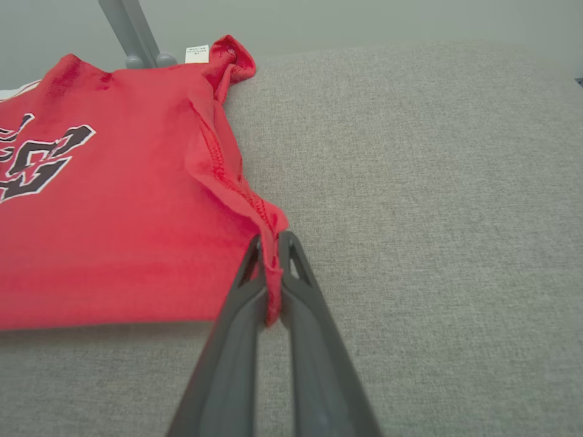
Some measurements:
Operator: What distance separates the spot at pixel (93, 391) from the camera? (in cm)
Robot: 14 centimeters from the camera.
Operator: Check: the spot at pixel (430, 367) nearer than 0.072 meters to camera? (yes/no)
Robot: No.
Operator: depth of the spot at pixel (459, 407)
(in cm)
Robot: Maybe 14 centimeters.
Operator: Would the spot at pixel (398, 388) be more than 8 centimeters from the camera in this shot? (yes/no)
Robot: Yes.
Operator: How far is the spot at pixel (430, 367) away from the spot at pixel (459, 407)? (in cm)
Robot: Approximately 2 centimeters.
